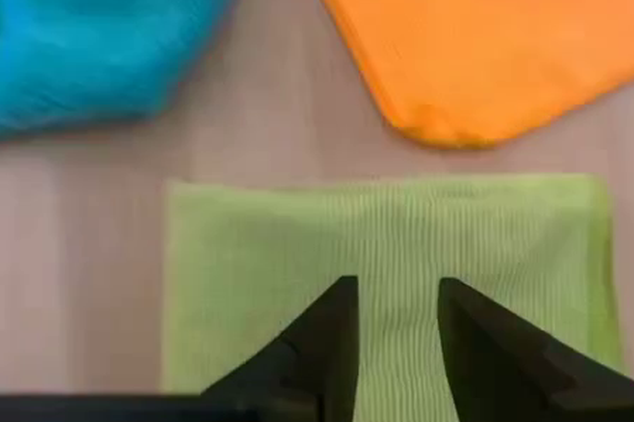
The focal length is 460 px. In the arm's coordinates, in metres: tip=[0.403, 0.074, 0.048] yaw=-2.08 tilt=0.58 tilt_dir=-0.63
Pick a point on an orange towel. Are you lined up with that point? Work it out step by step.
Orange towel: pixel (492, 47)
Going straight down, the gripper lands at: (374, 308)
Error right in the image ≈ 0.049 m
Error up in the image ≈ 0.105 m
Image right, in the arm's axes = (cos(yaw), sin(yaw)) = (cos(-2.08), sin(-2.08)) = (-0.487, -0.873)
Image up, in the arm's axes = (-sin(yaw), cos(yaw)) = (0.873, -0.487)
Move = error right × image right + error up × image up = 0.049 × (-0.487, -0.873) + 0.105 × (0.873, -0.487) = (0.068, -0.094) m
New position = tip + move = (0.403, 0.074) + (0.068, -0.094) = (0.471, -0.020) m
Length of the move = √(0.068² + (-0.094)²) = 0.116 m
Lined up (within 0.02 m)? 0.116 ≥ 0.02, so no
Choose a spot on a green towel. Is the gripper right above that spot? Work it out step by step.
Green towel: pixel (507, 232)
Going straight down, the gripper lands at: (374, 308)
Error right in the image ≈ 0.049 m
Error up in the image ≈ 0.027 m
Image right, in the arm's axes = (cos(yaw), sin(yaw)) = (cos(-2.08), sin(-2.08)) = (-0.487, -0.873)
Image up, in the arm's axes = (-sin(yaw), cos(yaw)) = (0.873, -0.487)
Move = error right × image right + error up × image up = 0.049 × (-0.487, -0.873) + 0.027 × (0.873, -0.487) = (0.000, -0.056) m
New position = tip + move = (0.403, 0.074) + (0.000, -0.056) = (0.403, 0.018) m
Length of the move = √(0.000² + (-0.056)²) = 0.056 m
Lined up (within 0.02 m)? 0.056 ≥ 0.02, so no
